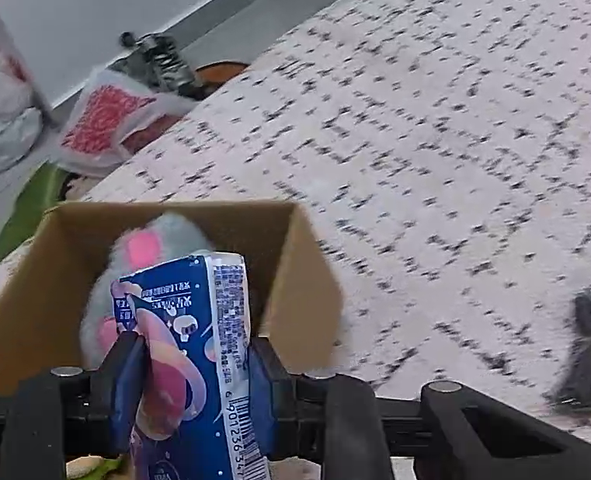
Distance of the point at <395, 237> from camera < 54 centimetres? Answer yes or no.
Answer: Yes
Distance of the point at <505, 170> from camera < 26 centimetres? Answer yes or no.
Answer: No
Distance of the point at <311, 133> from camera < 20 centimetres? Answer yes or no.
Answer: No
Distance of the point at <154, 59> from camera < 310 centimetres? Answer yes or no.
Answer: Yes
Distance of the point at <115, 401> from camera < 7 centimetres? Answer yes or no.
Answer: No
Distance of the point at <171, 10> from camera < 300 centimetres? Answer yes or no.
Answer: Yes
